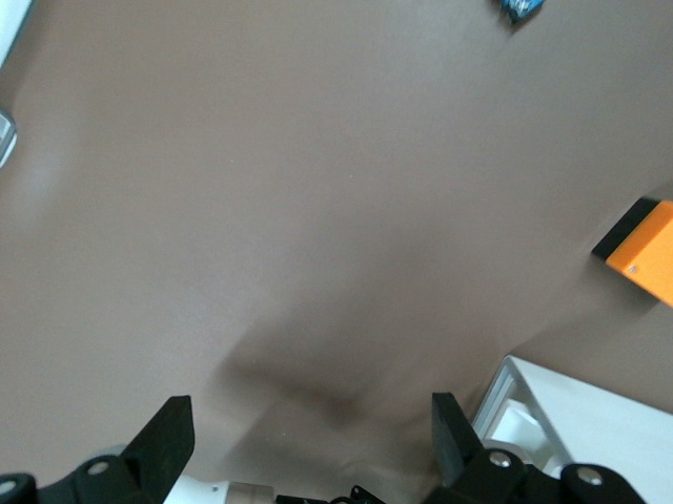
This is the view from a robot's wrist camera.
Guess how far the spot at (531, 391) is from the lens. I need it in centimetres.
37.9 cm.

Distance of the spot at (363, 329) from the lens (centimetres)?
47.1 cm.

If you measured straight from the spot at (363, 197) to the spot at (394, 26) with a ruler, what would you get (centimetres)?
16.5 cm.

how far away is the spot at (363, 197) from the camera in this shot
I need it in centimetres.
42.9 cm.

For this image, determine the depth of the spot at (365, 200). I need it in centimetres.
43.0 cm.

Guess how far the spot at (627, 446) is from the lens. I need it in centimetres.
33.9 cm.

